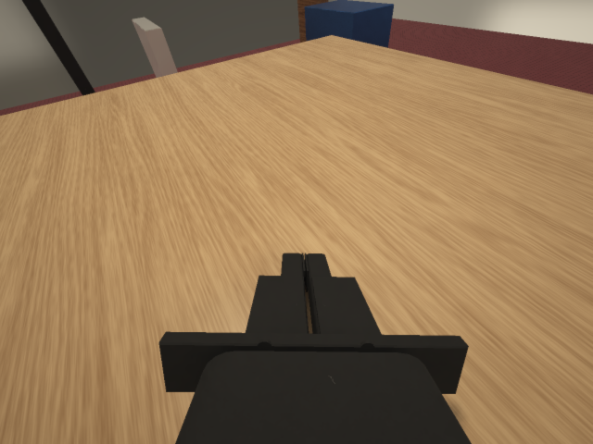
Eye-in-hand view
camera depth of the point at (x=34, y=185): 27.9 cm
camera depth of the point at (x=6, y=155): 33.5 cm
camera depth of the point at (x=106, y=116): 40.1 cm
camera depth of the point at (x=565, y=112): 29.2 cm
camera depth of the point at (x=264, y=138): 30.9 cm
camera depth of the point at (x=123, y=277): 18.5 cm
